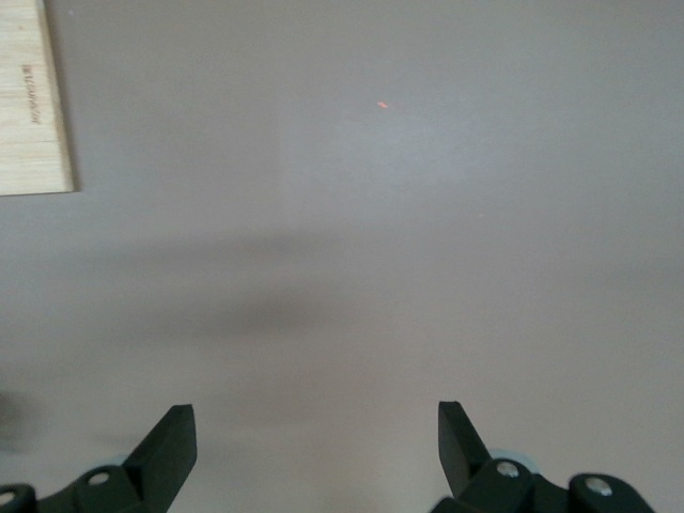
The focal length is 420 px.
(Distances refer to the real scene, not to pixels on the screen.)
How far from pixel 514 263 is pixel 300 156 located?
32.3 centimetres

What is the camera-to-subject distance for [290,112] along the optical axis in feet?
1.737

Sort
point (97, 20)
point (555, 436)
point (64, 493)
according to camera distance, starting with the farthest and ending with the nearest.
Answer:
point (555, 436) > point (97, 20) > point (64, 493)

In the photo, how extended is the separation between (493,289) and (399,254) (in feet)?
0.461

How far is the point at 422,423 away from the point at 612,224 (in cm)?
38.5

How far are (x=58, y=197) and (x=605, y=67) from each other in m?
0.732

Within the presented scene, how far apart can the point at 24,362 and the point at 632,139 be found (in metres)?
0.889

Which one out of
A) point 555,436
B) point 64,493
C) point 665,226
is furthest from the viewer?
point 555,436

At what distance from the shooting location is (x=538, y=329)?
1.913 feet

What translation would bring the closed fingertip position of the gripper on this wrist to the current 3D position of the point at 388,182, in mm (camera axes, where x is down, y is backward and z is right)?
(-160, -382, 69)

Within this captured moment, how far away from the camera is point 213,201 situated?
547mm

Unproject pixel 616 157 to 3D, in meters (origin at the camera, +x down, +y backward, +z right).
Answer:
(-0.134, -0.544, 0.361)

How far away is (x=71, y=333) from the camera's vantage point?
0.575 metres

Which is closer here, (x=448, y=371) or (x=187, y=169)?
(x=187, y=169)

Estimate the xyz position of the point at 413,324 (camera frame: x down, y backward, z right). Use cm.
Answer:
(9.3, -57.9, 9.6)

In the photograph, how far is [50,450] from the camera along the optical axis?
23.80 inches

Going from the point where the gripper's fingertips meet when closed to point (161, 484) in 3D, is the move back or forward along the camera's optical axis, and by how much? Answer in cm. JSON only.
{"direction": "back", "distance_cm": 4.1}

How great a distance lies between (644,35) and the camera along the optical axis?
51.9 centimetres

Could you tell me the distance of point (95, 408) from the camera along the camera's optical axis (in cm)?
59.5

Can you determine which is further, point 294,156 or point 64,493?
point 294,156

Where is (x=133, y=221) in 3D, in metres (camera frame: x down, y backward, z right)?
(-0.049, -0.550, -0.283)

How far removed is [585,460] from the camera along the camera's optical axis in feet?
2.031

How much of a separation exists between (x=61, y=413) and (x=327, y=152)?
0.535 meters

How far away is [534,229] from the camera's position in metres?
0.559

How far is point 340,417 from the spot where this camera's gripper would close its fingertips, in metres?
0.471

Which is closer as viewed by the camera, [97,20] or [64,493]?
[64,493]

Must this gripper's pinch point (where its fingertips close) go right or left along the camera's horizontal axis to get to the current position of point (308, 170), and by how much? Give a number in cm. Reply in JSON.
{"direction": "left", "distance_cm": 3.7}
